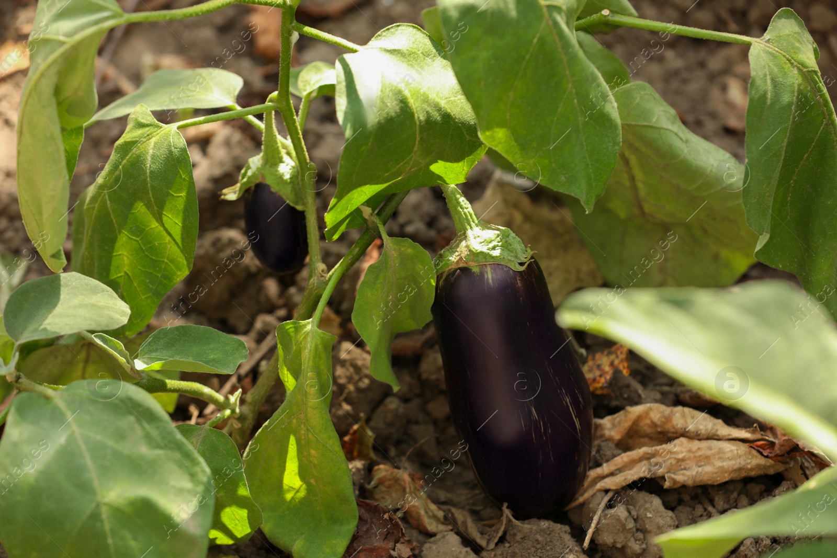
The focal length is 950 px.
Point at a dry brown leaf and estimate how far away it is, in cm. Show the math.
Position in the image: (680, 466)
Opposite edges: (584, 479), (785, 464)
Apparent size = √((785 − 584)² + (479 − 464)²) = 202 px
Real size ≈ 12.4 cm
Distance = focal length × real size ÷ apparent size = 950 × 12.4 ÷ 202 = 58.3 cm
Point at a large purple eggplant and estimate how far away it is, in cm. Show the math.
Position in the image: (513, 385)
Opposite edges: (478, 267), (551, 513)
Apparent size = √((551 − 478)² + (513 − 267)²) = 257 px
Real size ≈ 15.1 cm
Distance = focal length × real size ÷ apparent size = 950 × 15.1 ÷ 257 = 55.8 cm
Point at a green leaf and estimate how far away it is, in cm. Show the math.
Position in the image: (140, 218)
Opposite edges: (123, 336), (150, 113)
Apparent size = √((150 − 123)² + (336 − 113)²) = 225 px
Real size ≈ 13.3 cm
Distance = focal length × real size ÷ apparent size = 950 × 13.3 ÷ 225 = 56.2 cm
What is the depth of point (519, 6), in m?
0.474
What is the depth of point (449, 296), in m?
0.566
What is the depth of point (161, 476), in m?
0.445
